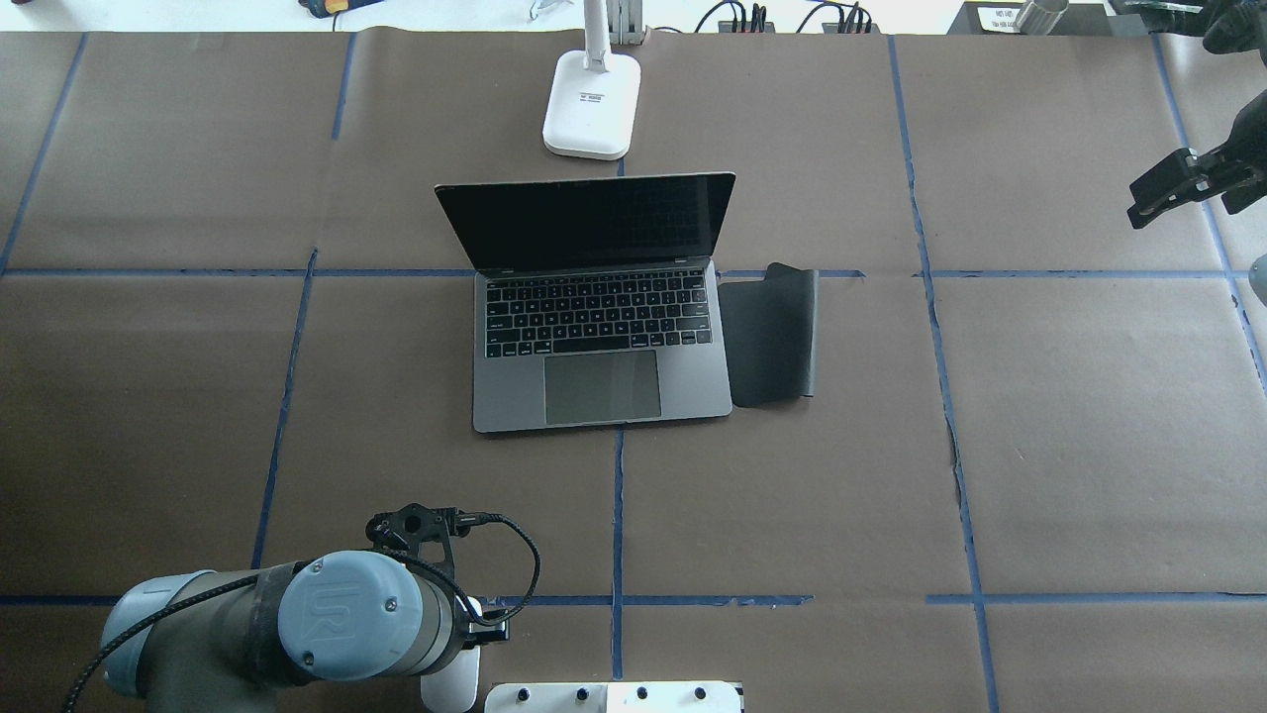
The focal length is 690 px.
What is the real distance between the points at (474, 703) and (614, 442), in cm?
30.9
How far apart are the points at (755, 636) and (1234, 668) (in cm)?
51.0
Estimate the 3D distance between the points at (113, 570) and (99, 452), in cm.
14.1
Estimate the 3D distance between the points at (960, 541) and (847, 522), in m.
0.13
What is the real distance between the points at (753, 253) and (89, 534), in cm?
84.3
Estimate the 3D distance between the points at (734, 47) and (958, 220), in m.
0.41
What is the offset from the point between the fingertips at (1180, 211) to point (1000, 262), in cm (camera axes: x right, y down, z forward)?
-4.2, 1.6, 24.6
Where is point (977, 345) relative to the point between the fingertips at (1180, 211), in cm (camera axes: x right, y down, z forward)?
-9.3, 12.4, 20.4
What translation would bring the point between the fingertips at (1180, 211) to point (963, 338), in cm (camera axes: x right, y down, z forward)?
-10.9, 11.5, 20.7
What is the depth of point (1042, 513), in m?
0.79
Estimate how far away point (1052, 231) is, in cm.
93.0
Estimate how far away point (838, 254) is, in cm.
90.8
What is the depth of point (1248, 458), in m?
0.82
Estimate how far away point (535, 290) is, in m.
0.89
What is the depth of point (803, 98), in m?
1.00
